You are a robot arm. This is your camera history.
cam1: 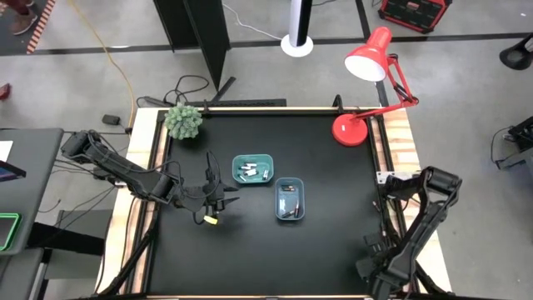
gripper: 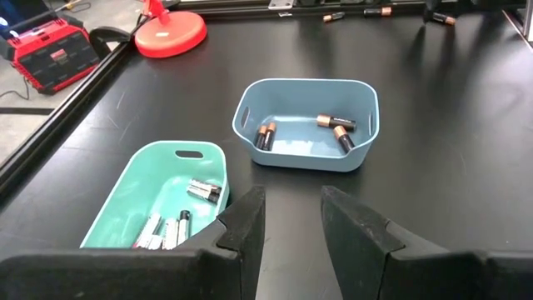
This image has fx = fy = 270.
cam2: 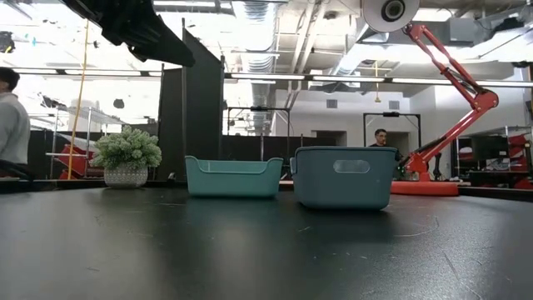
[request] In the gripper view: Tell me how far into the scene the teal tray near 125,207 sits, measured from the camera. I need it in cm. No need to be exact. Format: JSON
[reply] {"value_cm": 28}
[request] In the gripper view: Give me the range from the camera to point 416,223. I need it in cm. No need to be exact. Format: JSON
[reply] {"value_cm": 27}
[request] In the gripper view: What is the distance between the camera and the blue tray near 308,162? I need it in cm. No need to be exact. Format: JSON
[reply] {"value_cm": 30}
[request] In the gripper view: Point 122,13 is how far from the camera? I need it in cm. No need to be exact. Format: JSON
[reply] {"value_cm": 328}
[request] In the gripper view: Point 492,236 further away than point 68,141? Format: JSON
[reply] {"value": false}
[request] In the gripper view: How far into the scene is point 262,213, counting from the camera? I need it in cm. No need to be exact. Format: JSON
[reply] {"value_cm": 9}
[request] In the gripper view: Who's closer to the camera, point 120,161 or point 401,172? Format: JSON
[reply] {"value": "point 401,172"}
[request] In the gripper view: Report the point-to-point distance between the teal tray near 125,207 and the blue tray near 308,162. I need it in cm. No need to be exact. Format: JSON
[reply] {"value_cm": 20}
